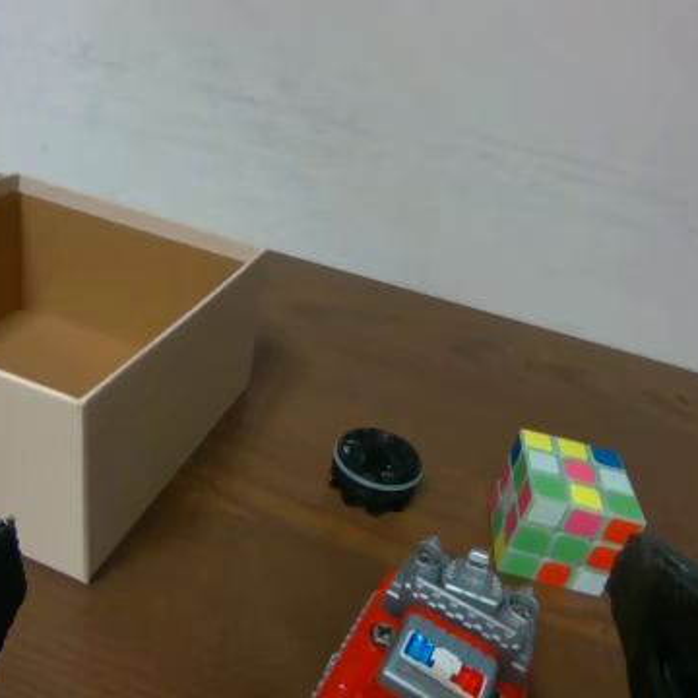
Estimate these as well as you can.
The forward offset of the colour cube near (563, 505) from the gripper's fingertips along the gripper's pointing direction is 17.1 centimetres.
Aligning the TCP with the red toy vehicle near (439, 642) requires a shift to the right.
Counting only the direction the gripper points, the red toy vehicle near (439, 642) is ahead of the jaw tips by 7.9 centimetres.
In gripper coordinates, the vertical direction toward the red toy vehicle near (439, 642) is down.
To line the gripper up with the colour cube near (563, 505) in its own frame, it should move 12.0 centimetres to the right and 12.3 centimetres down.
